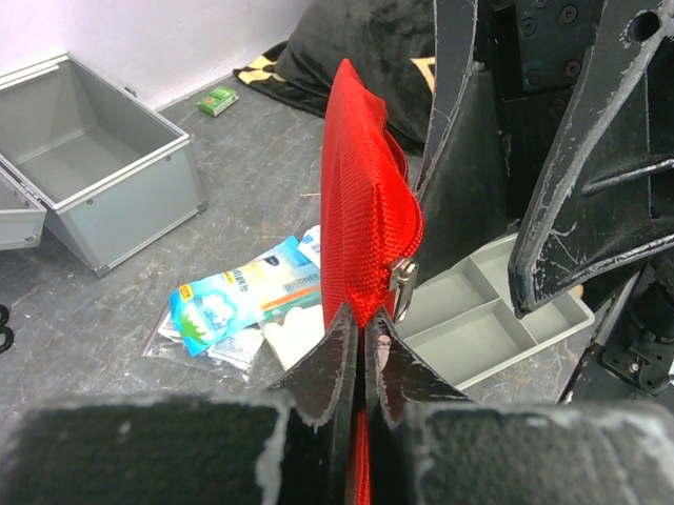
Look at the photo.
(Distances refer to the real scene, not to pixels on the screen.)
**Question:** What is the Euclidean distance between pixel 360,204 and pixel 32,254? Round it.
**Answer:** 57 cm.

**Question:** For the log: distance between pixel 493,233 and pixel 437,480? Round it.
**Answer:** 15 cm.

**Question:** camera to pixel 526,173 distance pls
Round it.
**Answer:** 17 cm.

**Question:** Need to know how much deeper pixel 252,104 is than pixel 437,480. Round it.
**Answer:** 73 cm.

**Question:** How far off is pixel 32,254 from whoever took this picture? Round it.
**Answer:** 56 cm.

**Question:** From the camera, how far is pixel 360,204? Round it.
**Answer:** 12 cm.

